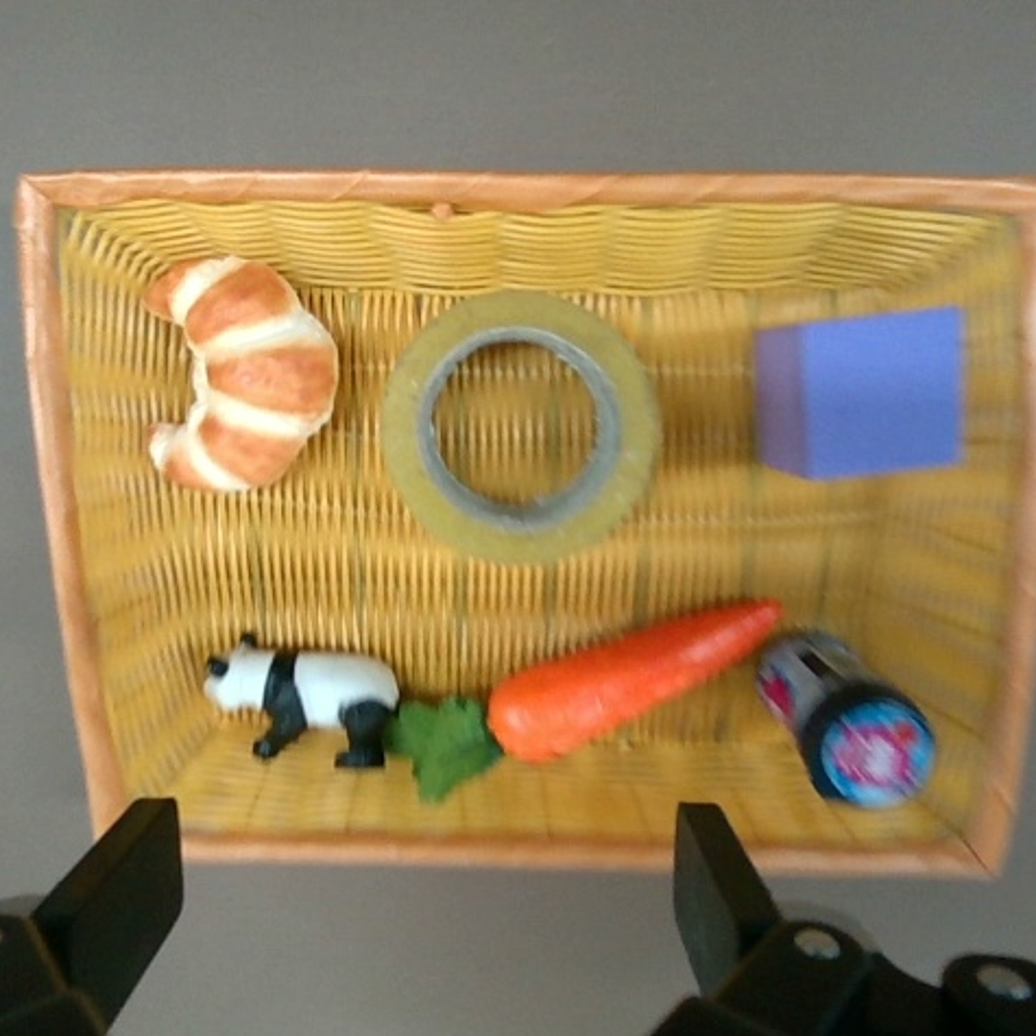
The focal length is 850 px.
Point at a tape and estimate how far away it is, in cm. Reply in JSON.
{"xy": [548, 528], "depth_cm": 34.8}
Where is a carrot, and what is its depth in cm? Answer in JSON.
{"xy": [572, 699], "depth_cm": 37.8}
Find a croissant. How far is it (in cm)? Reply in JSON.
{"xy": [262, 350], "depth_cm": 33.6}
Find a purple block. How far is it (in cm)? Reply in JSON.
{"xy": [858, 398], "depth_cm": 32.0}
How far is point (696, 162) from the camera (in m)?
0.371
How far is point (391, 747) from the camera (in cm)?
39.4
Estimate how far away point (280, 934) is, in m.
0.442
